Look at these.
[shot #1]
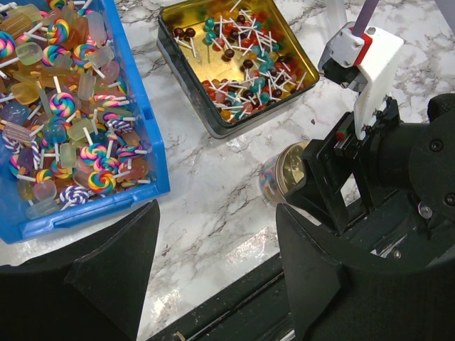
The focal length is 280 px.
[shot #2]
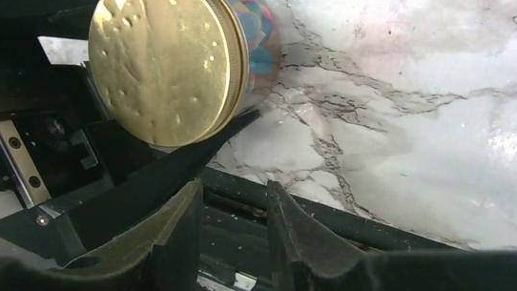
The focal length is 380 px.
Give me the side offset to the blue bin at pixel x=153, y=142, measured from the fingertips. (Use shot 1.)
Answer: About 6.0 centimeters left, I think.
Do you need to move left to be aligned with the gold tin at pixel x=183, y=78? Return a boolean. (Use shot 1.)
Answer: true
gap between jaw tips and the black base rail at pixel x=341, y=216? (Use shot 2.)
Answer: 10.7 centimeters from the fingertips.
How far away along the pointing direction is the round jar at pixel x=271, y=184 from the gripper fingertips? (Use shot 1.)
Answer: 13.9 centimeters forward.
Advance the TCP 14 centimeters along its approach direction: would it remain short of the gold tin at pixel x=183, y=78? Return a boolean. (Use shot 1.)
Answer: true
